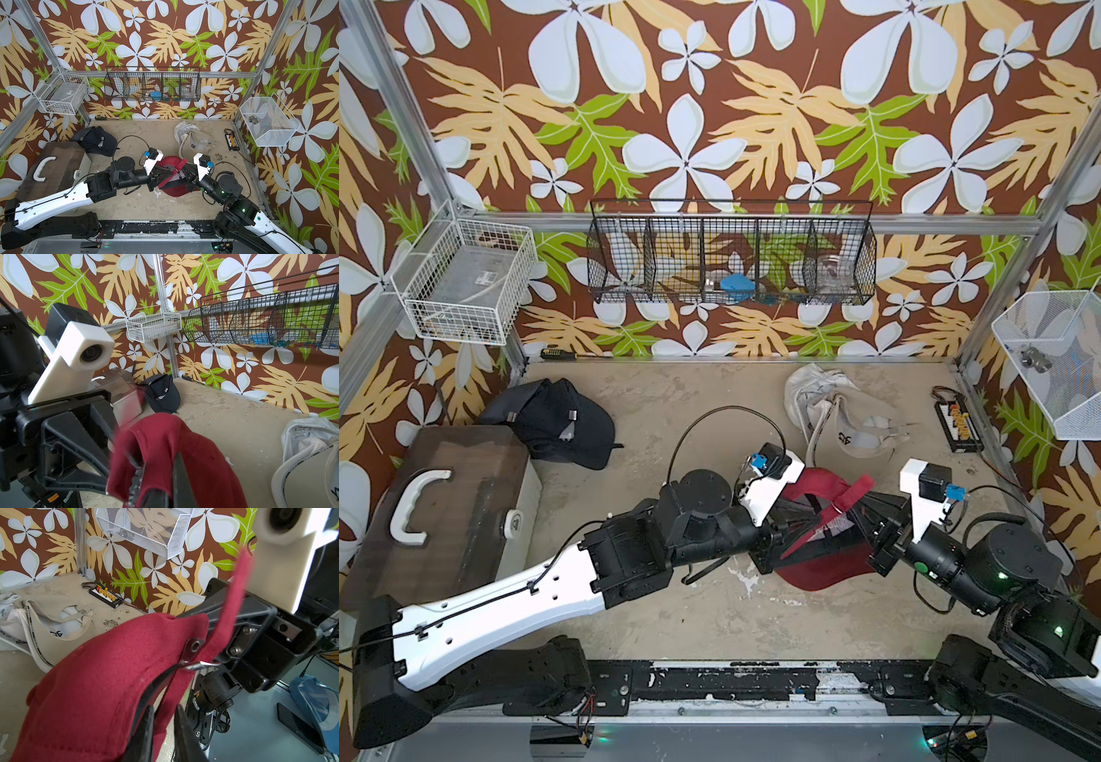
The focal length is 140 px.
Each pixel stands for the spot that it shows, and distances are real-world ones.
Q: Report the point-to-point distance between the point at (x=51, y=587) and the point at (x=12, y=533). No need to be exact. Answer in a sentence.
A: The Euclidean distance from the point at (x=51, y=587) to the point at (x=12, y=533) measures 0.18 meters.
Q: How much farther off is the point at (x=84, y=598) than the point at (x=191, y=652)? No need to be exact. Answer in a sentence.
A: The range offset of the point at (x=84, y=598) beyond the point at (x=191, y=652) is 0.50 meters.
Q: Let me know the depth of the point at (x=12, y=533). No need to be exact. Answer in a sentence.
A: The distance between the lens and the point at (x=12, y=533) is 0.44 meters.
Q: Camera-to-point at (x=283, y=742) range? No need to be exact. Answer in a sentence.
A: Seen from the camera, the point at (x=283, y=742) lies at a depth of 0.49 meters.
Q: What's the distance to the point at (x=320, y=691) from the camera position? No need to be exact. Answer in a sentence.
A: From where the picture was taken, the point at (x=320, y=691) is about 0.67 meters away.
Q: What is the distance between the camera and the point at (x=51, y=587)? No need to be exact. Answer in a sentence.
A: The point at (x=51, y=587) lies at roughly 0.56 meters from the camera.
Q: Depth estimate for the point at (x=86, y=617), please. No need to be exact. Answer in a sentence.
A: Seen from the camera, the point at (x=86, y=617) lies at a depth of 0.49 meters.
